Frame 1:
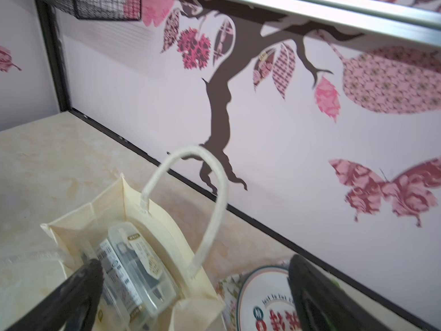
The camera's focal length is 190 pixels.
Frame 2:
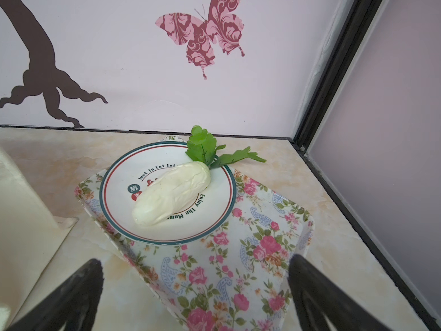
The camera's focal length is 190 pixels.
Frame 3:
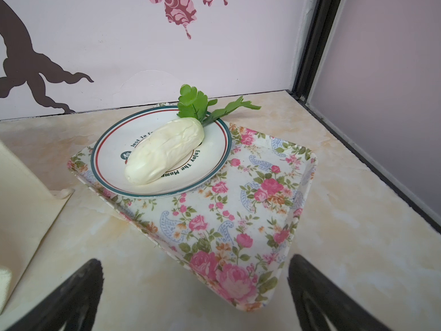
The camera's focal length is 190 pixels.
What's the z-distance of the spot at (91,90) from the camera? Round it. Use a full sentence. The spot at (91,90) appears at a camera distance of 40cm.
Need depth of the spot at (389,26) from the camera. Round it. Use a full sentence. The range from the camera to the spot at (389,26) is 32cm.
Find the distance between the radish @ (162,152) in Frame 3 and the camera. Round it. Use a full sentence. The z-distance from the camera to the radish @ (162,152) in Frame 3 is 23cm.
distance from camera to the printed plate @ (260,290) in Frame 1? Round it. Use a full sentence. The z-distance from the camera to the printed plate @ (260,290) in Frame 1 is 37cm.
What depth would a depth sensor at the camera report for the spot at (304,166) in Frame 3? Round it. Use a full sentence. The estimated depth of the spot at (304,166) in Frame 3 from the camera is 29cm.
